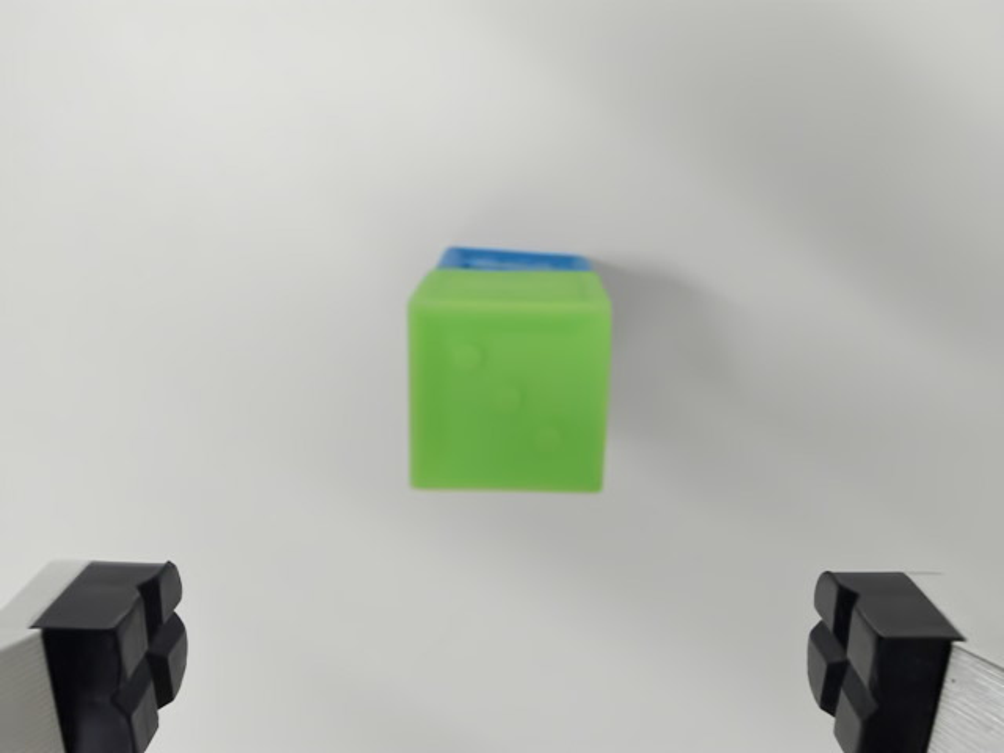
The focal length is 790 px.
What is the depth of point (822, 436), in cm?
32.3
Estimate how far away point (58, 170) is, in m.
0.298
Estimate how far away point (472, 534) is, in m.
0.338
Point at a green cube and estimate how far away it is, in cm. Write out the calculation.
Position in the image: (507, 325)
Edge pixels: (410, 368), (608, 372)
Apparent size = √((608 - 410)² + (372 - 368)²) = 198 px
Physical size ≈ 5.2 cm
Distance from the camera = focal length · physical size / apparent size = 790 · 5.2 / 198 = 20.7 cm
